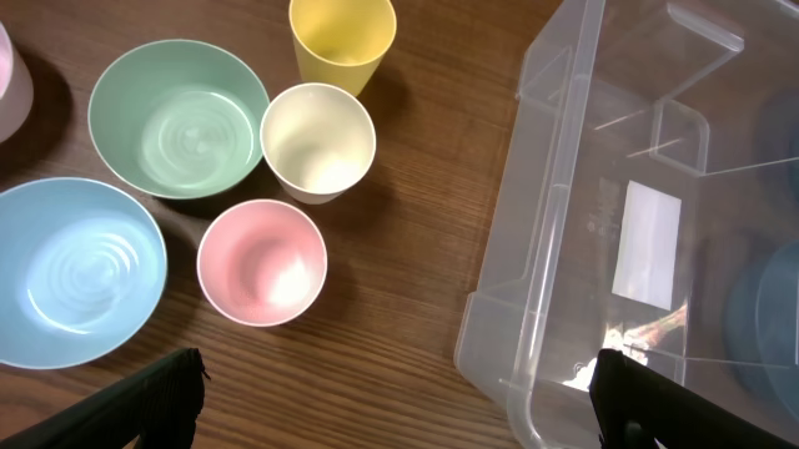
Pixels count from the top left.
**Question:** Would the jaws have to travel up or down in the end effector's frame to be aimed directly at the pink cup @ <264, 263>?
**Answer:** down

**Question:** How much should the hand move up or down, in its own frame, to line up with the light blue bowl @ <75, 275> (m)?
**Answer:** down 0.088 metres

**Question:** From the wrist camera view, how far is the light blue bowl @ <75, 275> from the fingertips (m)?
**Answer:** 0.306 metres

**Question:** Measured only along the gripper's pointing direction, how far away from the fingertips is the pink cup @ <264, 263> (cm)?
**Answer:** 20.3 centimetres

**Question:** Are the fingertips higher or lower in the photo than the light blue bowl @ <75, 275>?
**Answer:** lower

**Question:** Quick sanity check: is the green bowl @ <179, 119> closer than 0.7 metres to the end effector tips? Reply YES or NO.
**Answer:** YES

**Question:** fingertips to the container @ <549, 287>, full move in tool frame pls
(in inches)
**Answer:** right 3.4 inches, then down 2.5 inches, then forward 4.9 inches

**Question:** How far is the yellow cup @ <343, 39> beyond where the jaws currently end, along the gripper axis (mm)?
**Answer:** 319 millimetres

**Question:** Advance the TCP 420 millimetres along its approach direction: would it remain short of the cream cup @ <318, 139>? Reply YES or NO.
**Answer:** NO

